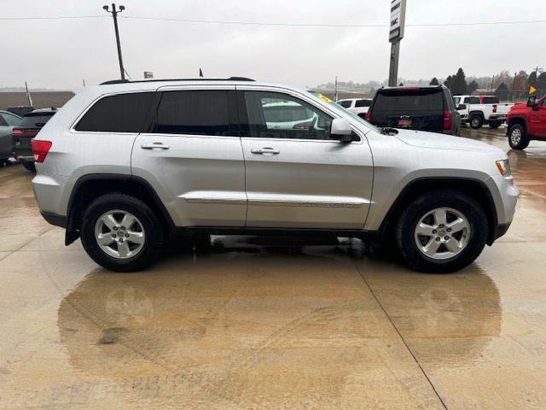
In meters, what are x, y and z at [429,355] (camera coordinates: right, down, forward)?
(1.03, 0.99, 2.79)

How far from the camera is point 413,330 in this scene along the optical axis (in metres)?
3.09

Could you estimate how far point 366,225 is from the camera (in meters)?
3.97

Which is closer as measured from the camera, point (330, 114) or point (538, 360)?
point (538, 360)

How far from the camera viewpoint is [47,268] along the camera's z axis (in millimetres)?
4352

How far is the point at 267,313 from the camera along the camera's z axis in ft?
11.0

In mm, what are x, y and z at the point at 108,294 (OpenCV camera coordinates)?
(-1450, 787, 3738)

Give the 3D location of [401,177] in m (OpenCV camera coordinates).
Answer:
(1.15, -0.25, 3.80)

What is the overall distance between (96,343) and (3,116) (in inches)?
444

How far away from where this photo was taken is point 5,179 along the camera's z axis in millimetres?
10102

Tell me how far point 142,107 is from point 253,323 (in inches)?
88.8

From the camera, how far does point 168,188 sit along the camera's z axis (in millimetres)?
3896

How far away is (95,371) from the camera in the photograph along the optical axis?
265 centimetres

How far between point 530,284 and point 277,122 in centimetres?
274

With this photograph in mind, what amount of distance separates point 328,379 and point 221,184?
2.00 meters

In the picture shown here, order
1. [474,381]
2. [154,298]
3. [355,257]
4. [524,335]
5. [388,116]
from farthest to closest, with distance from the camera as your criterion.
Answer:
[388,116]
[355,257]
[154,298]
[524,335]
[474,381]

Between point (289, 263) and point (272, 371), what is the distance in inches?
71.5

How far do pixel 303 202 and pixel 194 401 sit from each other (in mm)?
2014

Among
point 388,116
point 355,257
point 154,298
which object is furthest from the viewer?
point 388,116

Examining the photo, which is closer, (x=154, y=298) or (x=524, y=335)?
(x=524, y=335)

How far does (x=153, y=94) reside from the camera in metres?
4.01

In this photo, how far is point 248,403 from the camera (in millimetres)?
2367
